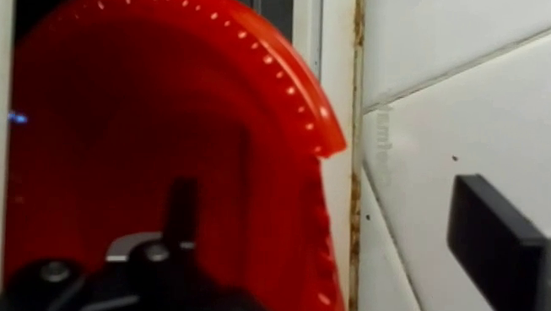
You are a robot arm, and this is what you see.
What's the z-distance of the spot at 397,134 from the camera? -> 11 inches
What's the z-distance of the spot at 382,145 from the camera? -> 11 inches
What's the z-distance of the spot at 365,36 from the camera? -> 11 inches
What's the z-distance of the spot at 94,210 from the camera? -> 9 inches
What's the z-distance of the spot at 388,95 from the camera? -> 11 inches
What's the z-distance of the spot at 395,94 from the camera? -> 11 inches
